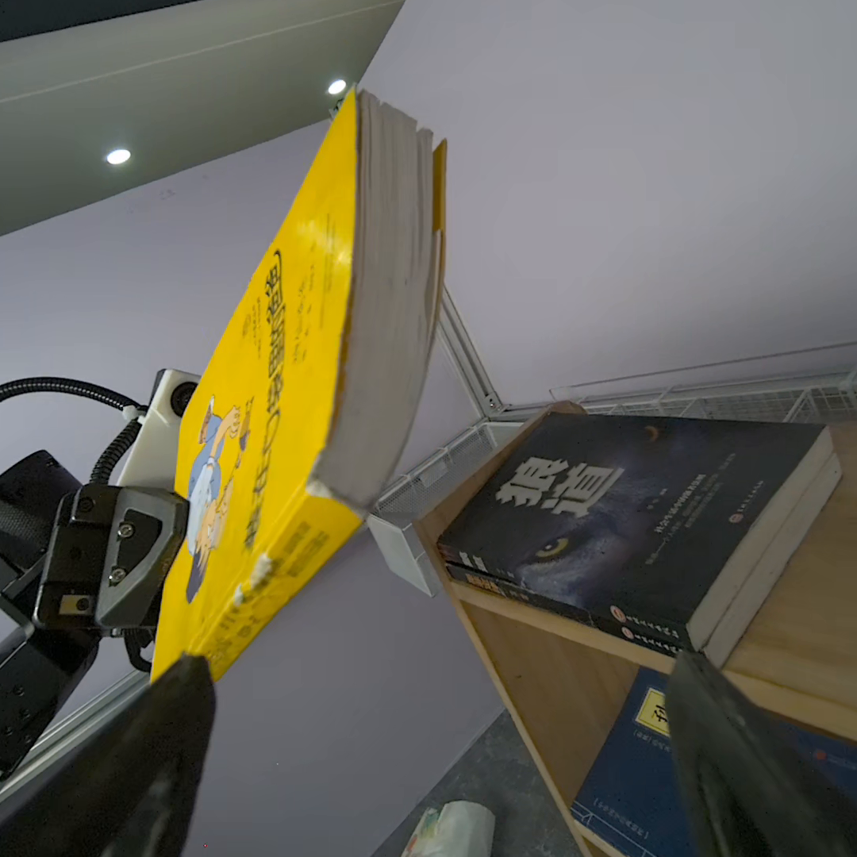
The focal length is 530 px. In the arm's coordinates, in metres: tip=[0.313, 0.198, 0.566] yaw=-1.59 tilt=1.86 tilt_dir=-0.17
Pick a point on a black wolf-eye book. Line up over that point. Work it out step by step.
Black wolf-eye book: pixel (639, 524)
Spot straight below the gripper: (431, 685)
Error right in the picture ≈ 0.076 m
Error up in the picture ≈ 0.190 m
Picture right, in the arm's axes = (cos(yaw), sin(yaw)) = (cos(-1.59), sin(-1.59)) = (-0.019, -1.000)
Picture up, in the arm's axes = (-sin(yaw), cos(yaw)) = (1.000, -0.019)
Move = error right × picture right + error up × picture up = 0.076 × (-0.019, -1.000) + 0.190 × (1.000, -0.019) = (0.189, -0.080) m
New position = tip + move = (0.313, 0.198) + (0.189, -0.080) = (0.502, 0.118) m
Distance to move = √(0.189² + (-0.080)²) = 0.205 m
Lined up already (within 0.02 m)? 0.205 ≥ 0.02, so no
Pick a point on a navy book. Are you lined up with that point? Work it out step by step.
Navy book: pixel (628, 805)
Spot straight below the gripper: (431, 685)
Error right in the picture ≈ -0.002 m
Error up in the picture ≈ 0.270 m, after correcting for the viewing angle (in raw pixels, the point is below the landing spot)
Picture right, in the arm's axes = (cos(yaw), sin(yaw)) = (cos(-1.59), sin(-1.59)) = (-0.019, -1.000)
Picture up, in the arm's axes = (-sin(yaw), cos(yaw)) = (1.000, -0.019)
Move = error right × picture right + error up × picture up = -0.002 × (-0.019, -1.000) + 0.270 × (1.000, -0.019) = (0.270, -0.003) m
New position = tip + move = (0.313, 0.198) + (0.270, -0.003) = (0.583, 0.195) m
Distance to move = √(0.270² + (-0.003)²) = 0.270 m
Lined up (within 0.02 m)? 0.270 ≥ 0.02, so no
